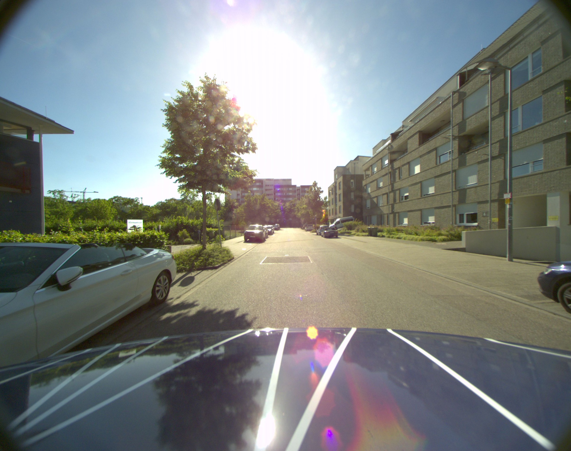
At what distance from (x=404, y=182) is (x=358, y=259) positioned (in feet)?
66.9

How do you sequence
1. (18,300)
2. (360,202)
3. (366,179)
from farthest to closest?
1. (360,202)
2. (366,179)
3. (18,300)

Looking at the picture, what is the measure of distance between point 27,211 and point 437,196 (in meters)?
29.9

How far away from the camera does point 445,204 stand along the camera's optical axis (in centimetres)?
1870

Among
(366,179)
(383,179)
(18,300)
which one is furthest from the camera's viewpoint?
(366,179)

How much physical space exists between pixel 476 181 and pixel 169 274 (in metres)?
21.5

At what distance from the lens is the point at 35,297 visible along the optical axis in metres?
2.05

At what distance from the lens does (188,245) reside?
16.3 metres

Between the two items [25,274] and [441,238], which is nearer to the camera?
[25,274]

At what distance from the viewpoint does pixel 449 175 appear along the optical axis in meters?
18.3

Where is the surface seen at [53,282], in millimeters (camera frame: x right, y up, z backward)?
(-2532, -599, -2177)

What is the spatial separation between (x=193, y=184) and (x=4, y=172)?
10.4 metres

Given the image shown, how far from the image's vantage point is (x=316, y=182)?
133 feet

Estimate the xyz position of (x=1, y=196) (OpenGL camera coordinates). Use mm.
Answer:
(-13762, 1527, -9687)

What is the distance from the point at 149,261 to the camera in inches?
159

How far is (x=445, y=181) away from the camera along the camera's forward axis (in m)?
18.8

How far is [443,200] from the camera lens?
749 inches

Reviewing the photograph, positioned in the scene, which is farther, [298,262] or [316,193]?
[316,193]

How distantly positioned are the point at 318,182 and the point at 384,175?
519 inches

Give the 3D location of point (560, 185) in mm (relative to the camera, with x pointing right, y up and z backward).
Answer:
(14791, 2287, -10833)

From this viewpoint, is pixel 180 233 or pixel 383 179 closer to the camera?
pixel 180 233

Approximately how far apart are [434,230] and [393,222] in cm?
967

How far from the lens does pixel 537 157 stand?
39.4 feet
